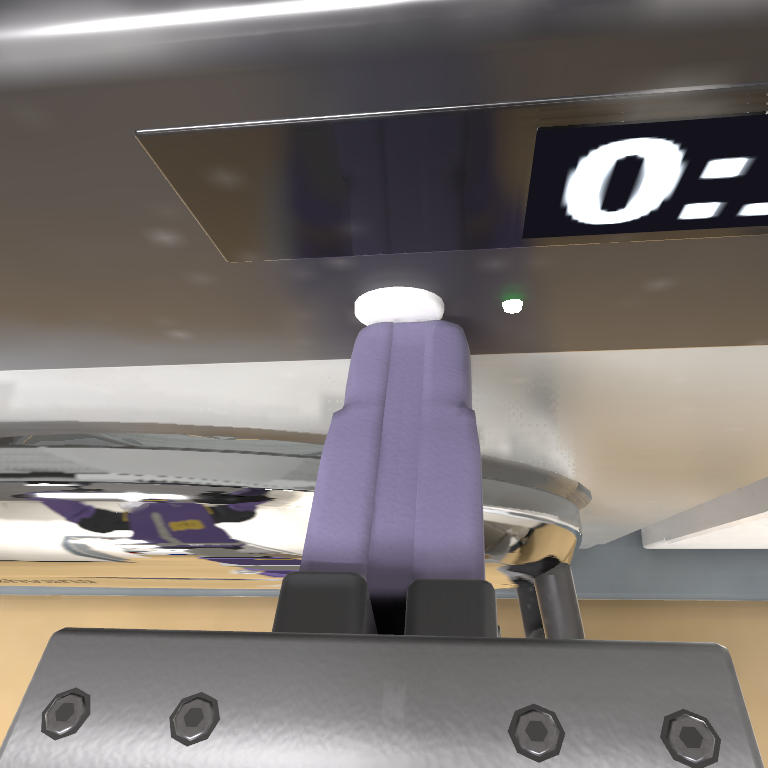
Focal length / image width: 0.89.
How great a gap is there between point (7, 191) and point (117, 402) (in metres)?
0.12

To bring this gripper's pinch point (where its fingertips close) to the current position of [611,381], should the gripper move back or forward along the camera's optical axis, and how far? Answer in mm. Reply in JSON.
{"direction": "forward", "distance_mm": 49}

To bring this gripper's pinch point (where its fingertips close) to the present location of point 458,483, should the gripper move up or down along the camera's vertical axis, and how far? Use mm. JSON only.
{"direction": "down", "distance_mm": 19}

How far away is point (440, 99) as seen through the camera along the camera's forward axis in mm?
72

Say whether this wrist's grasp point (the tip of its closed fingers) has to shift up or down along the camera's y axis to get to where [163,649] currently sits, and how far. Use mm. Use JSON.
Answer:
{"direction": "down", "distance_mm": 33}

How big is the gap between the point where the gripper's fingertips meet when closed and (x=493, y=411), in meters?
0.09

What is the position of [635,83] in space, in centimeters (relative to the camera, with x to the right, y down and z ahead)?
(2.5, -3.0, 7.0)

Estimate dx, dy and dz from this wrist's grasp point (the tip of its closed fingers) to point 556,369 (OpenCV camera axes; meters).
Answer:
(0.037, 0.002, 0.040)

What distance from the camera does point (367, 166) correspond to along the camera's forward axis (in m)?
0.08

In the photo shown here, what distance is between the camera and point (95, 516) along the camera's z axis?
0.23 m

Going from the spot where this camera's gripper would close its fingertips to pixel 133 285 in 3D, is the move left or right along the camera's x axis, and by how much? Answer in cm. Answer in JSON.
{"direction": "left", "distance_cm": 4.8}

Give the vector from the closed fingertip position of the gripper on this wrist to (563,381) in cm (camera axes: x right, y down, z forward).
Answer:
(4.1, 0.5, 4.9)

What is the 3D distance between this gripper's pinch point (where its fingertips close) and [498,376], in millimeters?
51

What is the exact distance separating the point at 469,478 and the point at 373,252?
0.04 m

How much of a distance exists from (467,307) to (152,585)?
53.9cm

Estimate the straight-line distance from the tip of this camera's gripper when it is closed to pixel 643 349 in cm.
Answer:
5.2

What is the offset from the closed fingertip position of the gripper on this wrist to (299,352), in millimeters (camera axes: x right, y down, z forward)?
(-24, -1, 18)

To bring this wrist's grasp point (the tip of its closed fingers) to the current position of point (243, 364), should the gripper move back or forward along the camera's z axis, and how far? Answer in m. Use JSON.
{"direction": "forward", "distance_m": 0.038}

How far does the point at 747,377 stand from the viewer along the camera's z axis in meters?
0.17

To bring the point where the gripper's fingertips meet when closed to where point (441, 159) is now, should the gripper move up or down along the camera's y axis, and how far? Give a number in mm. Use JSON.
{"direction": "up", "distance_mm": 21}
